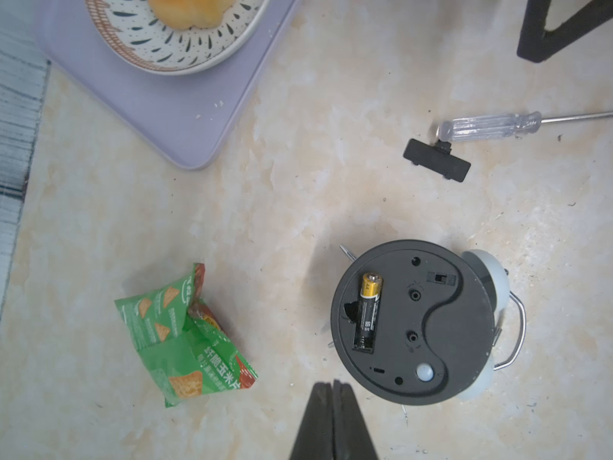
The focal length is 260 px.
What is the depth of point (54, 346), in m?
0.316
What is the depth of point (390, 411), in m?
0.244
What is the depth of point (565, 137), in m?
0.201
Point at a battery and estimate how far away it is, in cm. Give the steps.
Position in the image: (372, 281)
Opposite edges: (362, 351), (373, 273)
Apparent size = √((373 − 362)² + (351 − 273)²) = 79 px
Actual size ≈ 5.6 cm
Depth = focal length × actual size ÷ apparent size = 260 × 5.6 ÷ 79 = 18.4 cm
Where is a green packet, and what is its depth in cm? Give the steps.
Position in the image: (194, 361)
Opposite edges: (160, 288), (210, 392)
Apparent size = √((210 − 160)² + (392 − 288)²) = 115 px
Actual size ≈ 9.6 cm
Depth = focal length × actual size ÷ apparent size = 260 × 9.6 ÷ 115 = 21.7 cm
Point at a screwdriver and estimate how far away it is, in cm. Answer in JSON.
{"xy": [490, 127], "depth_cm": 20.9}
